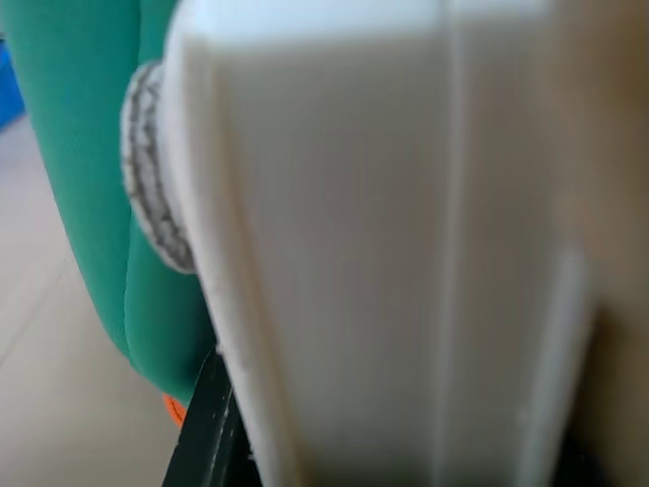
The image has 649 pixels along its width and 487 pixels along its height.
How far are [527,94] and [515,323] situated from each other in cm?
3.1

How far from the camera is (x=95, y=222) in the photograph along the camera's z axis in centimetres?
6.9

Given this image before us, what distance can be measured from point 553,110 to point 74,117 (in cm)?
7.0

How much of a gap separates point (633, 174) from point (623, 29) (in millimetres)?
18

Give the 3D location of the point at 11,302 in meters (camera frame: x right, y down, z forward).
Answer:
(-0.193, 0.036, 0.244)

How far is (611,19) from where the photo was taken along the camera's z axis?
4.2 cm

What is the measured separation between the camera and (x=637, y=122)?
0.05 m

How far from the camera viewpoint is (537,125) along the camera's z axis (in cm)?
4.9

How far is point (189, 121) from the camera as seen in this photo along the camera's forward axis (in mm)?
49

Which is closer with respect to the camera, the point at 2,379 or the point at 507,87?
the point at 507,87

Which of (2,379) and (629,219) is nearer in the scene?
(629,219)

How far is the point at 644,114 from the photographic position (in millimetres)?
47

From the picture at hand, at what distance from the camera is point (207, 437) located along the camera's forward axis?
5.9cm

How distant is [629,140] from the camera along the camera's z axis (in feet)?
0.16

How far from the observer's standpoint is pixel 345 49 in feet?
0.15

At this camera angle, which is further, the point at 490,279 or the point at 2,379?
the point at 2,379

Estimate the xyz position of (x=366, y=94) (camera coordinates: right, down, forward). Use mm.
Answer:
(5, -18, 48)

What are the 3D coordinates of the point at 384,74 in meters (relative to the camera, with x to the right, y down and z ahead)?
(0.007, -0.020, 0.047)

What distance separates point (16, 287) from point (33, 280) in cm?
1.0

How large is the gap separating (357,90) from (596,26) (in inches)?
1.07
